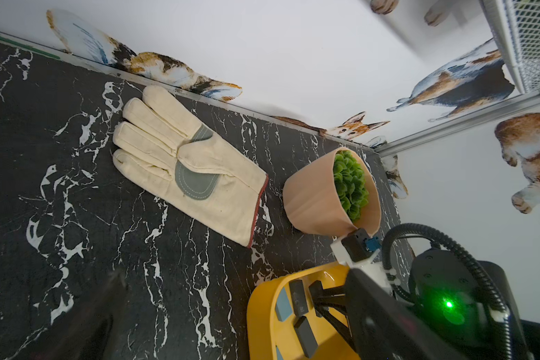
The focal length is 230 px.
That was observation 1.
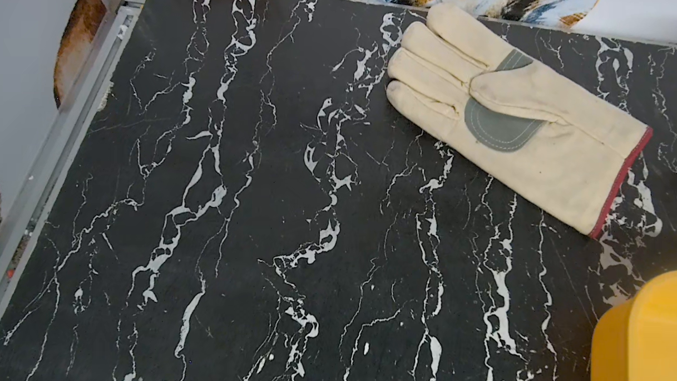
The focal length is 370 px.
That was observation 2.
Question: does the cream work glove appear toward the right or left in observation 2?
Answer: right

